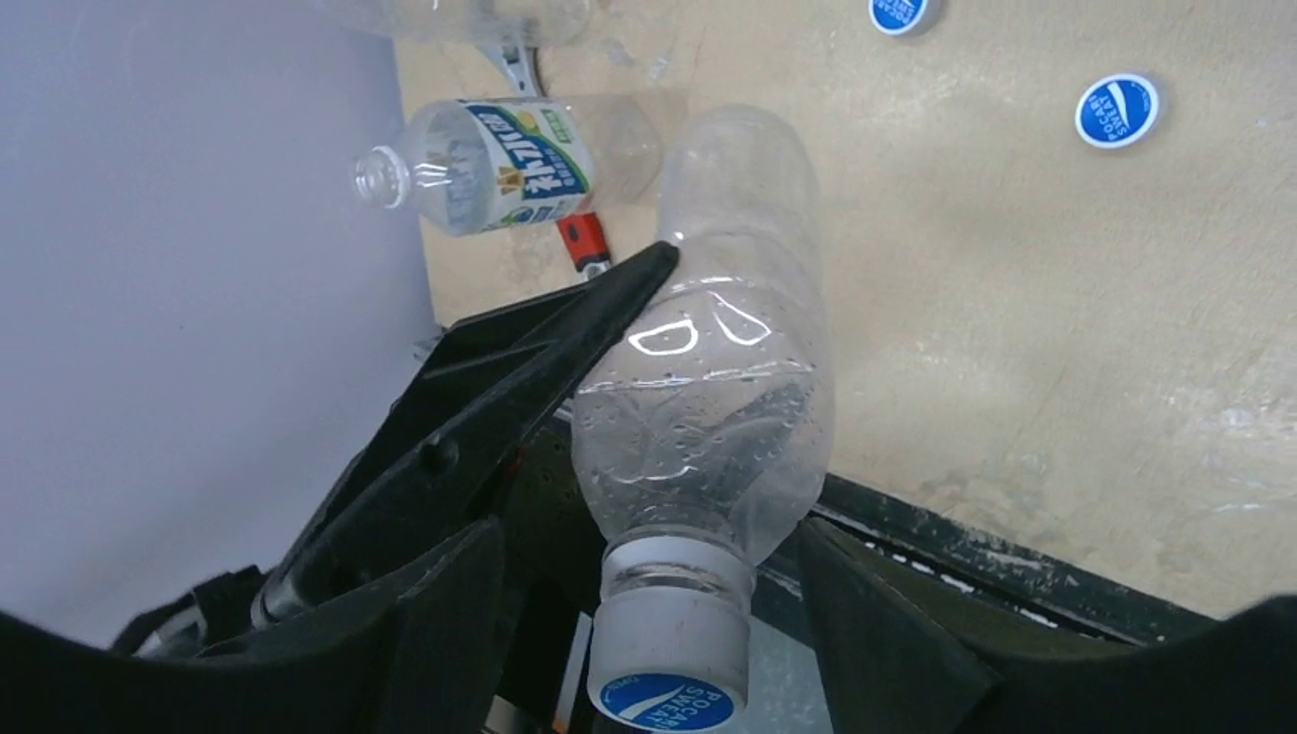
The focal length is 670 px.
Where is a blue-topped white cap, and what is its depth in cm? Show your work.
Pixel: (1118, 107)
Opposite edges: (1118, 74), (1118, 147)
Size in pixels = 147 − 74 = 73 px
True size ≈ 2.9 cm
Depth = focal length × true size ÷ size in pixels = 670 × 2.9 ÷ 73 = 26.6 cm
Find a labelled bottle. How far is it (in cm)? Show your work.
Pixel: (704, 398)
Opposite edges: (574, 418), (831, 418)
Size in pixels = 831 − 574 = 257 px
True size ≈ 6.2 cm
Depth = focal length × true size ÷ size in pixels = 670 × 6.2 ÷ 257 = 16.2 cm
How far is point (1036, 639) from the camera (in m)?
0.07
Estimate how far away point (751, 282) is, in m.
0.17
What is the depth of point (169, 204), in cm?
54.5
